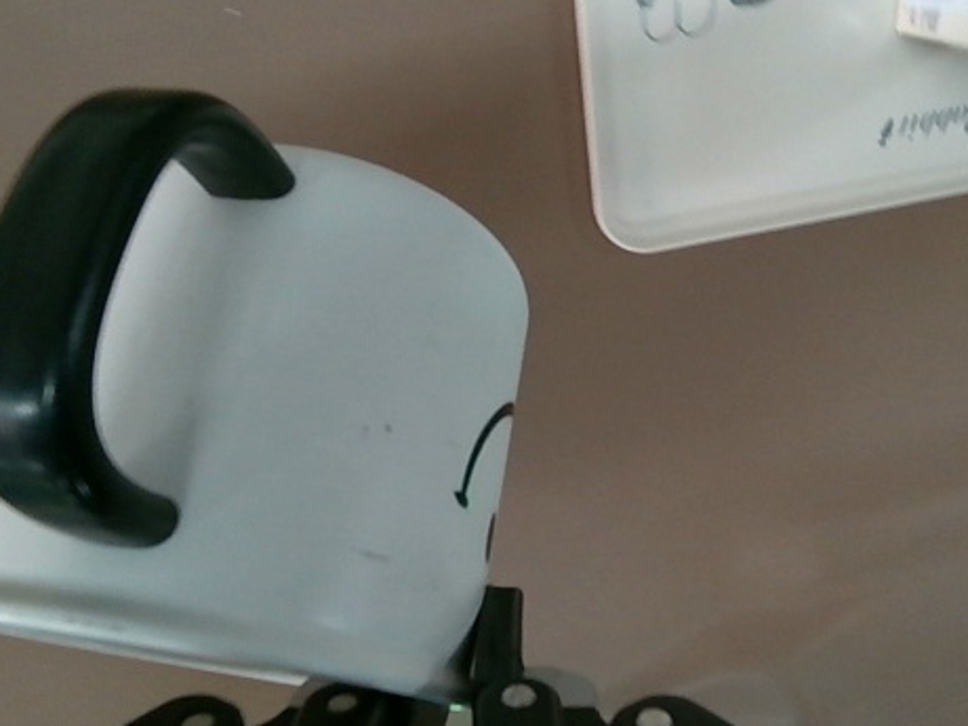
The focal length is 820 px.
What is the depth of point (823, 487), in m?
0.63
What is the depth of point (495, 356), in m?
0.15
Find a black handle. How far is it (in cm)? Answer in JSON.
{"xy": [47, 270], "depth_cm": 8.3}
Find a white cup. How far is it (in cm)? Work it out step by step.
Position in the image: (234, 407)
Endpoints: (188, 663), (273, 149)
Size in pixels = sqrt((273 - 188)^2 + (663 - 149)^2) = 521 px
Real size ≈ 7.8 cm
Depth = focal length * real size / size in pixels = 820 * 7.8 / 521 = 12.3 cm
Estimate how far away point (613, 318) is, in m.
0.53
